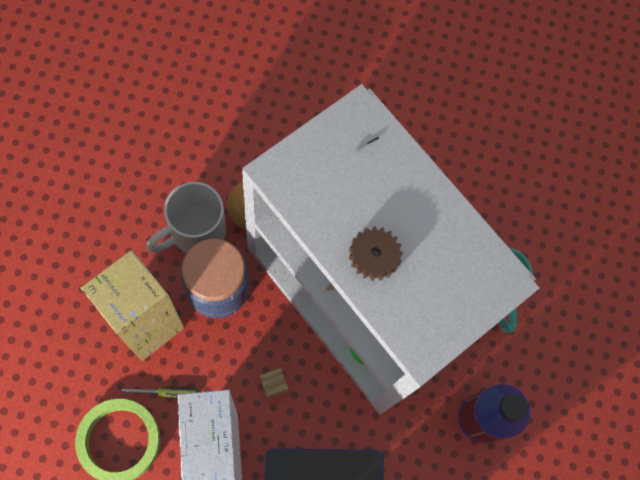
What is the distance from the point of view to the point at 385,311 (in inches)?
32.26

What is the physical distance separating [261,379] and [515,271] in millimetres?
371

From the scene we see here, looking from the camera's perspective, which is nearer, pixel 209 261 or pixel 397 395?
pixel 397 395

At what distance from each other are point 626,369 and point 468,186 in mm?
320

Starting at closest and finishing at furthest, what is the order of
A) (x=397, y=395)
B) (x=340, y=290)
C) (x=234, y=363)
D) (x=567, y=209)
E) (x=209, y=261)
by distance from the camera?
(x=340, y=290) → (x=397, y=395) → (x=209, y=261) → (x=234, y=363) → (x=567, y=209)

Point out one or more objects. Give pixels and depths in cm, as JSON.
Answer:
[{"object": "cube", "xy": [273, 383], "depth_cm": 105.4}, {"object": "jar", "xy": [215, 278], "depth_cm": 100.9}]

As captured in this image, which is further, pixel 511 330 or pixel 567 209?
pixel 567 209

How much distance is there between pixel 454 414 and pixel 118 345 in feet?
1.44

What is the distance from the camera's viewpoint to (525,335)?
1121mm

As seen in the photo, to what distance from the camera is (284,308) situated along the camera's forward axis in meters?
1.11

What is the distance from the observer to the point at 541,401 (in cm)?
109.7

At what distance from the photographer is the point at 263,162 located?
855 millimetres

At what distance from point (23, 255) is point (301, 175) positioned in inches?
17.98

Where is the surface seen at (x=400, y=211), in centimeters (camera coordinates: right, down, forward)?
(8.1, -2.9, 85.0)

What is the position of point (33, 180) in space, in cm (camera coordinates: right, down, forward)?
(-38.5, -8.0, 114.0)

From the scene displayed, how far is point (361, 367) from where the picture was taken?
107.7 cm

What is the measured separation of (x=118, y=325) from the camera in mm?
893

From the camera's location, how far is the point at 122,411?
1.06 meters
